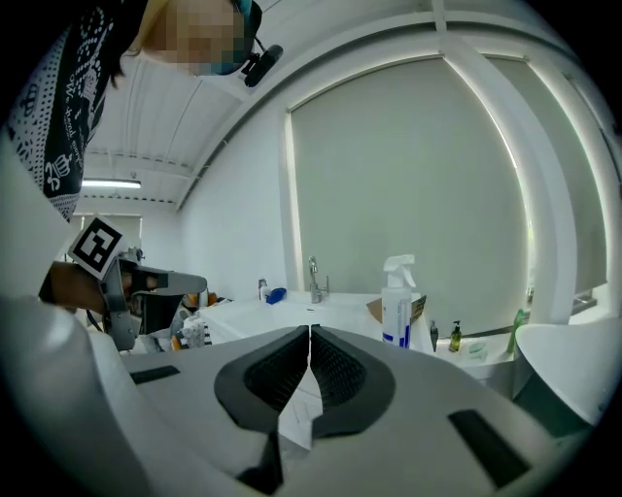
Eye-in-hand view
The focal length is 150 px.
What's the depth to point (421, 334)?
=> It's 33.2 centimetres away.
What's the depth to point (236, 324)?
=> It's 55.9 centimetres away.
What's the depth to point (295, 253)?
=> It's 110.0 centimetres away.
What's the depth to point (189, 205)?
=> It's 257.0 centimetres away.
What's the depth to point (297, 215)?
=> It's 114.2 centimetres away.
What's the depth to point (373, 280)?
=> It's 85.2 centimetres away.
Tell me how far into the scene point (321, 165) sits, measured from the camera.
=> Looks like 102.6 centimetres.
